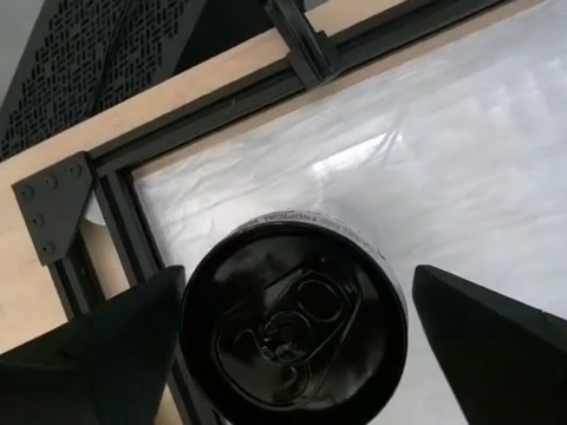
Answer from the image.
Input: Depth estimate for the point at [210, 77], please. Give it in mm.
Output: The camera is 258 millimeters from the point at [210, 77].
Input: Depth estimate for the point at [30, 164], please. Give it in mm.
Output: The camera is 278 millimeters from the point at [30, 164].
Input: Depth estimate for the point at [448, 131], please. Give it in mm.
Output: The camera is 243 millimeters from the point at [448, 131].
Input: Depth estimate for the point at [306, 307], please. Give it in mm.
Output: The camera is 94 millimeters from the point at [306, 307].
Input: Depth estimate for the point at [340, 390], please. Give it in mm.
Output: The camera is 94 millimeters from the point at [340, 390].
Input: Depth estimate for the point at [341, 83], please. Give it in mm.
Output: The camera is 248 millimeters from the point at [341, 83].
